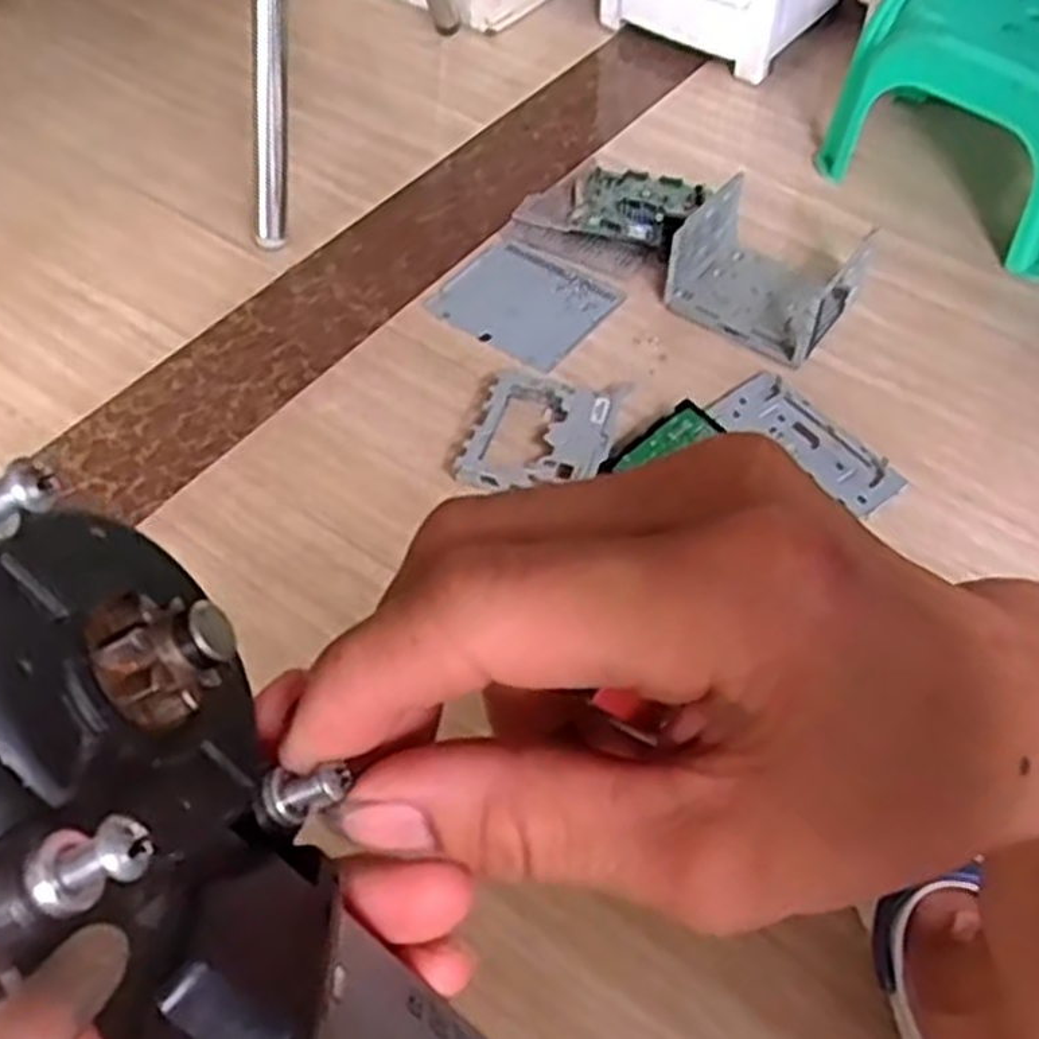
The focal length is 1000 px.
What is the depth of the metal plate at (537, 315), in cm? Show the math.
Endpoints: (428, 306), (624, 298)
Real span ≈ 22.0 cm
Span in pixels = √((624 − 428)² + (306 − 298)²) = 196 px
Depth = focal length × real span ÷ span in pixels = 1000 × 22.0 ÷ 196 = 112.2 cm
